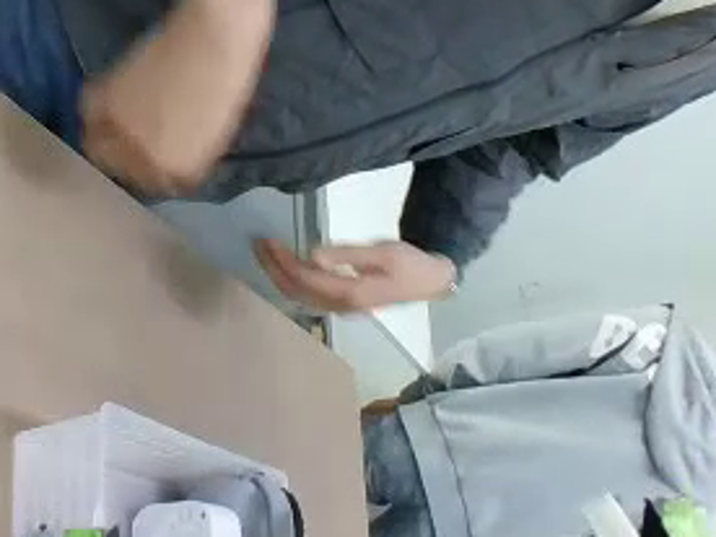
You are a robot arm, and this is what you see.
In this image, the depth of the surface at (195, 354) is roughly 82.5 cm.
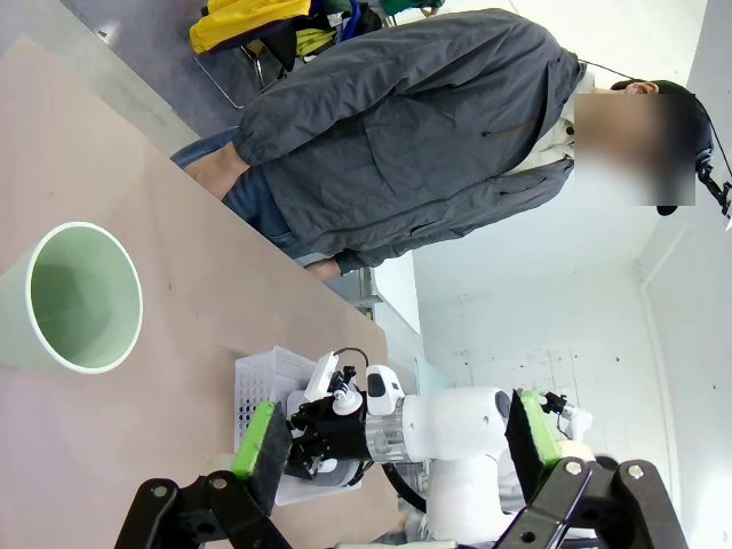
In this image, the depth of the surface at (588, 271) is roughly 331.7 cm.
